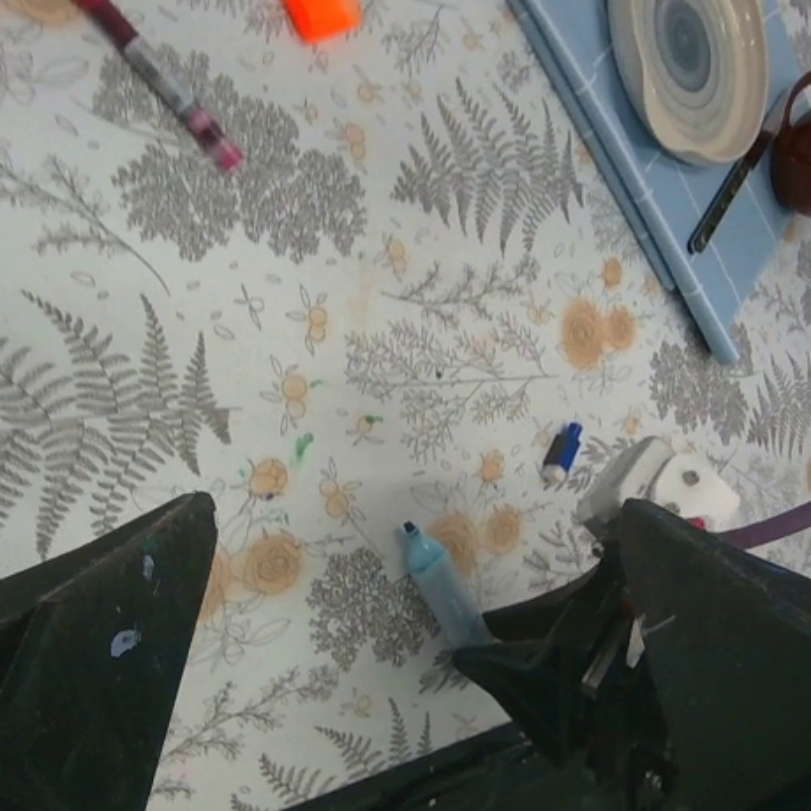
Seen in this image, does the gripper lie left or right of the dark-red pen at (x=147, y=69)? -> right
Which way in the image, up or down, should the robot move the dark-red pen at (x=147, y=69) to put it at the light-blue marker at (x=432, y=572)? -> down
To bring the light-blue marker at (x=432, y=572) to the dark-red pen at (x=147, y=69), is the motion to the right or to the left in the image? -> left
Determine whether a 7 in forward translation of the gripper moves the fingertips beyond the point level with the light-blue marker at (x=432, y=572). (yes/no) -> Yes.
